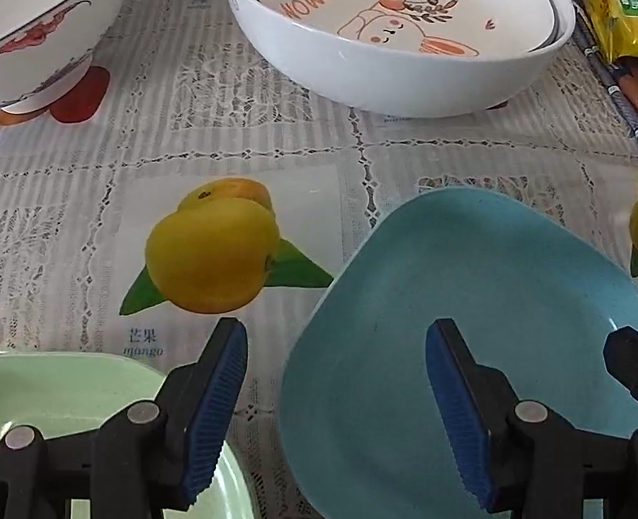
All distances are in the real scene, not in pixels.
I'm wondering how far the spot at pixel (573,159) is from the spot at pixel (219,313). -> The distance is about 20.2 cm.
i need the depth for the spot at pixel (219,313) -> About 17.1 cm.
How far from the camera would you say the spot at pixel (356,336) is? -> Looks like 16.1 cm.
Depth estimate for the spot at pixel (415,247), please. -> Its depth is about 17.5 cm.
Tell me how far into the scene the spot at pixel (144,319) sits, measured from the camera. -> 16.6 cm.
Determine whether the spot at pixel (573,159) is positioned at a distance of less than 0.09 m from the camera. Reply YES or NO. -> NO
